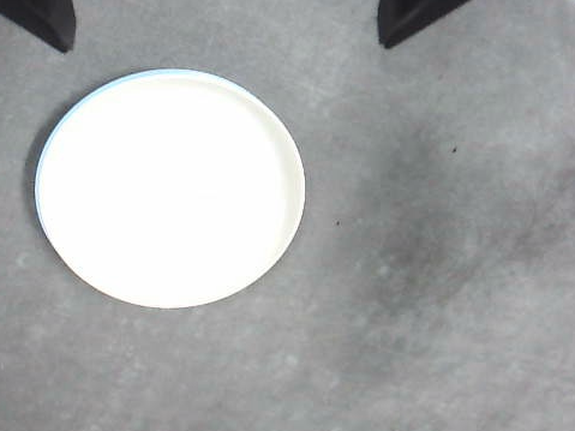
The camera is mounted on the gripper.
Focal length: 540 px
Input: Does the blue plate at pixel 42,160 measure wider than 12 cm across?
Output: Yes
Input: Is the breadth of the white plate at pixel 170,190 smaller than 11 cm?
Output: No
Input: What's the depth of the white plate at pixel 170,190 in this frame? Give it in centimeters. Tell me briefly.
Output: Looks like 44 cm.
